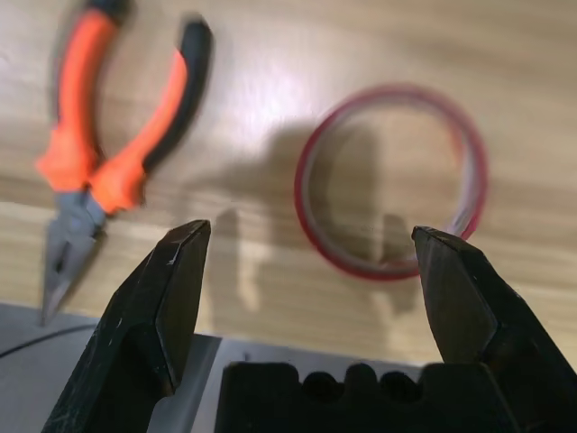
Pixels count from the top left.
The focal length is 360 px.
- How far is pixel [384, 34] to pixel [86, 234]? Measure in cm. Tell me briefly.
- Close to 17.8 cm.
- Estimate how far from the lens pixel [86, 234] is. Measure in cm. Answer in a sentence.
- I'd say 17.7 cm.
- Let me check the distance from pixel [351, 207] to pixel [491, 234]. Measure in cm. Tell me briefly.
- Roughly 7.9 cm in a straight line.
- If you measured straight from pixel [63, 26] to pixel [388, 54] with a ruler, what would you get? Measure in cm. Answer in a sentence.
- My estimate is 15.8 cm.
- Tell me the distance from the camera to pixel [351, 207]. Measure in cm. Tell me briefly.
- 19.0 cm, roughly.
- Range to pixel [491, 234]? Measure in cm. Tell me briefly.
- Maybe 19.4 cm.
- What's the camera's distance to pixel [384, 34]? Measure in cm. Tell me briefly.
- 17.5 cm, roughly.
